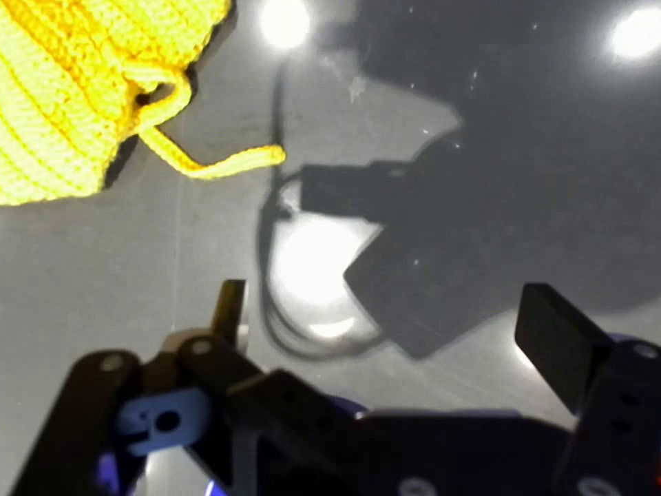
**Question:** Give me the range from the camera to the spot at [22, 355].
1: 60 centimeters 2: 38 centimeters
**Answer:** 2

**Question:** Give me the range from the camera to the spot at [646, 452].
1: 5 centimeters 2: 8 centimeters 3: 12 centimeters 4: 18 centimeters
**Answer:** 2

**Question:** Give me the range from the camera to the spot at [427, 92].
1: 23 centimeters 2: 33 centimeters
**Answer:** 2

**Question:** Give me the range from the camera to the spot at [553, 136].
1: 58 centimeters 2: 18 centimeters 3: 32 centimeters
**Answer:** 3

